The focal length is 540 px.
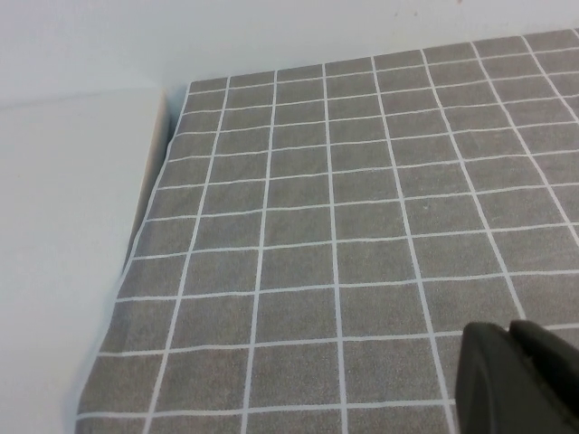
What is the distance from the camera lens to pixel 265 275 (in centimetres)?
36.6

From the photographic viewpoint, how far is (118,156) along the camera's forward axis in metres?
0.515

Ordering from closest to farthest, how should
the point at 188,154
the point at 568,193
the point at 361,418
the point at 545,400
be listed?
1. the point at 545,400
2. the point at 361,418
3. the point at 568,193
4. the point at 188,154

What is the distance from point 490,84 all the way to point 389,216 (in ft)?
0.707

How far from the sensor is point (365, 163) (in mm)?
452

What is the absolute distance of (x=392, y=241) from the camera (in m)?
0.374

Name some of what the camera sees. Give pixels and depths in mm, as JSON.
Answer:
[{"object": "bare white bench", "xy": [62, 252], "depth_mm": 416}]

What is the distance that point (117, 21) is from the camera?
570mm

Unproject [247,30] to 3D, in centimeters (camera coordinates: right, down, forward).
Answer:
(-4.1, -20.7, 58.3)

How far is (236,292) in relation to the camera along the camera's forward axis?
358 mm

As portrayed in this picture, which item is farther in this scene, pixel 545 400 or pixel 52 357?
pixel 52 357

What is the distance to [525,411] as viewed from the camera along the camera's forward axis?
7.7cm

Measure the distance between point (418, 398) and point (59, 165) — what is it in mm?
395

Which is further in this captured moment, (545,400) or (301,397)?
(301,397)

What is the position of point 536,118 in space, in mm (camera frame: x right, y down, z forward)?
(211, -90, 467)

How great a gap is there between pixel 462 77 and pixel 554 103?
9.3 cm

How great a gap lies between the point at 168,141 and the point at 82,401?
31.8cm

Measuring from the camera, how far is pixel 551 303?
0.317m
